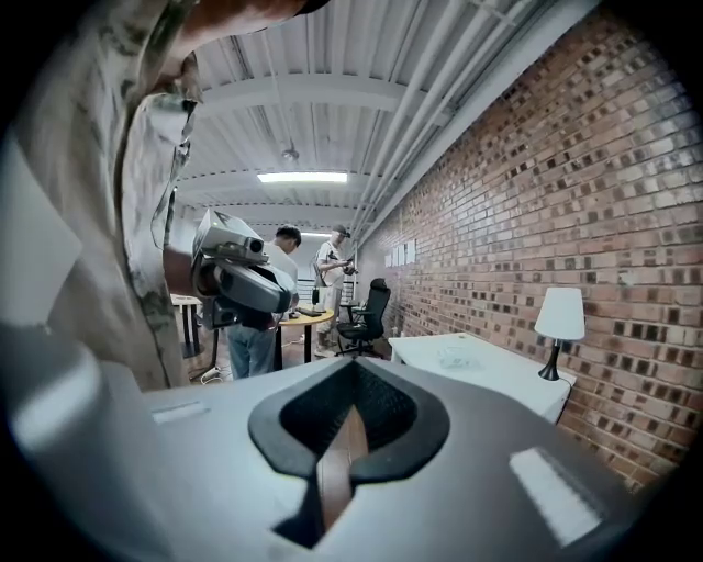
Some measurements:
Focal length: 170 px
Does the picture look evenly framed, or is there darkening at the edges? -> The corners are dark, with a fisheye look.
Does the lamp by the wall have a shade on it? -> Yes, it does.
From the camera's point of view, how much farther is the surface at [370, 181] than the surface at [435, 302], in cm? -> 74 centimetres
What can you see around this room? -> There are a few people, a brick wall, a white table with a lamp, a black office chair, a yellow-topped table and gripper devices.
